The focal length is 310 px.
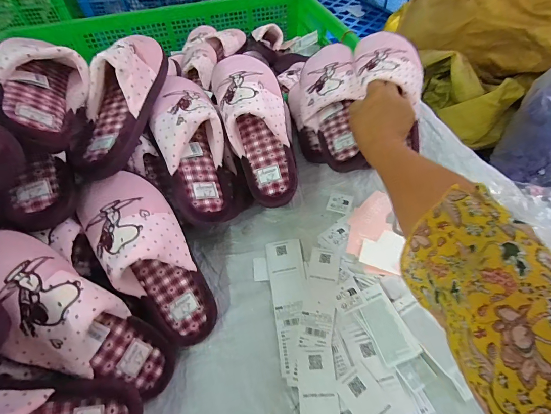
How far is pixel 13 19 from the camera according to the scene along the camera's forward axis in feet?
4.38

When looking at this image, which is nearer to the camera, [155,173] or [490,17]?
[155,173]

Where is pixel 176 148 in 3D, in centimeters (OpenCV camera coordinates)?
(-13.1, -7.8, 40.9)

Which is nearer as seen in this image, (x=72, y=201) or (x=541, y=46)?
(x=72, y=201)

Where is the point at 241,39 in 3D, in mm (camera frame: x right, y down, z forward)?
(-108, -536, 992)

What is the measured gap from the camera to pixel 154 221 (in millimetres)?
376

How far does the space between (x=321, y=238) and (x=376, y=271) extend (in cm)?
9.6

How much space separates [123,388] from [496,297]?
0.35 meters

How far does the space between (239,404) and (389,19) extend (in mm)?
1779

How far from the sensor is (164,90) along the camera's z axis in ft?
1.44

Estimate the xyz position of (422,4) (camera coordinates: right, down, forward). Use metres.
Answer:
(0.561, -0.772, 1.185)

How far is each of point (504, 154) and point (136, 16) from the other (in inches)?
48.84

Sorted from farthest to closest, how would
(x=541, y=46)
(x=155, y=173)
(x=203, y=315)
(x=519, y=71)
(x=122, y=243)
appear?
(x=519, y=71), (x=541, y=46), (x=155, y=173), (x=203, y=315), (x=122, y=243)

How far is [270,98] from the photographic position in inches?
17.78

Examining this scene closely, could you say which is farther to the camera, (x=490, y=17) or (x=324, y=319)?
(x=490, y=17)

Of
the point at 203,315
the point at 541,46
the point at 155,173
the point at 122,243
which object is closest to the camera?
the point at 122,243

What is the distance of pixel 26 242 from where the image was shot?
31.8 cm

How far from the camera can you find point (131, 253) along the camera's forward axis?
0.34 meters

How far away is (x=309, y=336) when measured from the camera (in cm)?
39.2

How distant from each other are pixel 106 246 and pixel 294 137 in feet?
1.28

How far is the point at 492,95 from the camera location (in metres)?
0.96

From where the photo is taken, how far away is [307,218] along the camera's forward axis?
1.697ft

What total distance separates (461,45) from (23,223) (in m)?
1.39
